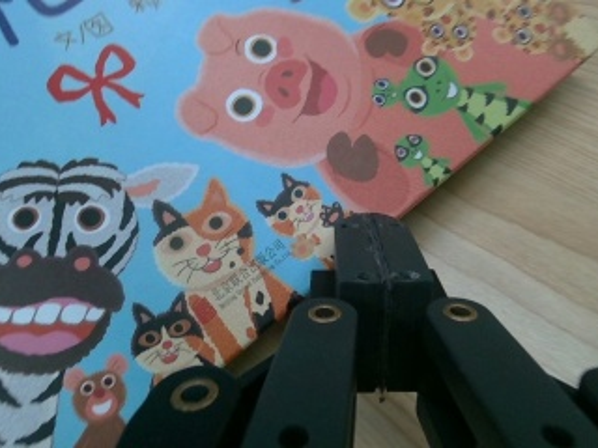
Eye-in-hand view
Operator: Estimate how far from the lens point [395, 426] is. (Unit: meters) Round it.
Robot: About 0.10 meters
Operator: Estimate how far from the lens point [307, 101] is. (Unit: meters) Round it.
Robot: About 0.10 meters
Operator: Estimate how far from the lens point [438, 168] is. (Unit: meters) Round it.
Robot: About 0.10 meters
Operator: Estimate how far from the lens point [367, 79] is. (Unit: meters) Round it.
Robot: About 0.10 meters
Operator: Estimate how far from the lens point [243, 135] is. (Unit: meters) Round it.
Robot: About 0.10 meters
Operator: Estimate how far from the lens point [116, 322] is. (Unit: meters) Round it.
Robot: About 0.09 meters
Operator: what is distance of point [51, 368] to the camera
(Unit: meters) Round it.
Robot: About 0.09 meters
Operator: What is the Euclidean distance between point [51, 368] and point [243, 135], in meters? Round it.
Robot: About 0.06 meters
